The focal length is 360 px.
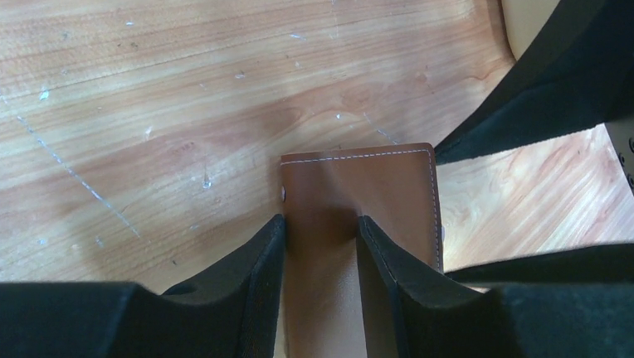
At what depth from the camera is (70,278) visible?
11.5cm

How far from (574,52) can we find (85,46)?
157 millimetres

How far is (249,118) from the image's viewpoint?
146 mm

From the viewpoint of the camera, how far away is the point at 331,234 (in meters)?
0.15

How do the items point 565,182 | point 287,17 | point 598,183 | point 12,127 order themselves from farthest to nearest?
point 598,183 → point 565,182 → point 287,17 → point 12,127

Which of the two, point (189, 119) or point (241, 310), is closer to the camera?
point (241, 310)

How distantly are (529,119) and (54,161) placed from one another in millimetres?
174

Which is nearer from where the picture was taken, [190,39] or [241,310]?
[241,310]

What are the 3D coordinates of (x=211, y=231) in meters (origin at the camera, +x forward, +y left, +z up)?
(0.139, 0.041, -0.020)

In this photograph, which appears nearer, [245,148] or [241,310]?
[241,310]

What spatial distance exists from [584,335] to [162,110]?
13.1 cm

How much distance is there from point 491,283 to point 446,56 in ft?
0.45

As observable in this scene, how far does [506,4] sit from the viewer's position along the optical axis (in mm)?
234

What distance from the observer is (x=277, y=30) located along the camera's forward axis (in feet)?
0.50

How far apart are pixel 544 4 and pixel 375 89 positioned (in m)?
0.13

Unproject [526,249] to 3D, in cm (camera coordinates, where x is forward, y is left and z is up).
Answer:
(26.9, -16.0, -5.4)

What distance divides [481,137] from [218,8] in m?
0.12

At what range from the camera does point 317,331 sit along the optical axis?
150 mm

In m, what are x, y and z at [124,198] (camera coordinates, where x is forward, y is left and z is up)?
(0.123, 0.065, -0.007)

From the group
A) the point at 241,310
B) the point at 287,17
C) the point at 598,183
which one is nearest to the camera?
the point at 241,310

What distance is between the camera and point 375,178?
155 millimetres

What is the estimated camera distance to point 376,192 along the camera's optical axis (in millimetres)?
155

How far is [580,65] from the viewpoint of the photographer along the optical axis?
0.12 metres
